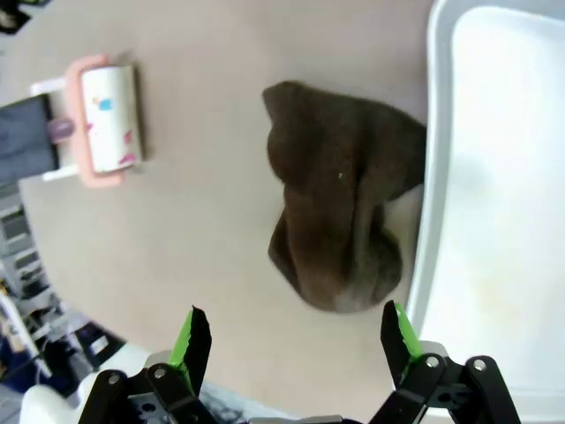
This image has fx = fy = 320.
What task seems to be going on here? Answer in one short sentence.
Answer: The gripper seems to be reaching for a brown cloth, perhaps to move it into the white tray.
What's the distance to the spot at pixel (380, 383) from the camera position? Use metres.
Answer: From where the picture was taken, the spot at pixel (380, 383) is about 0.296 metres away.
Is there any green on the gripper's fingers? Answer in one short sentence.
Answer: Yes, both fingers have some bright green on them.
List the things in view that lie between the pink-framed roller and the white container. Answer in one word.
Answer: Cloth
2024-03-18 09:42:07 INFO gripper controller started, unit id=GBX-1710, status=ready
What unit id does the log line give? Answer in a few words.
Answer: GBX-1710
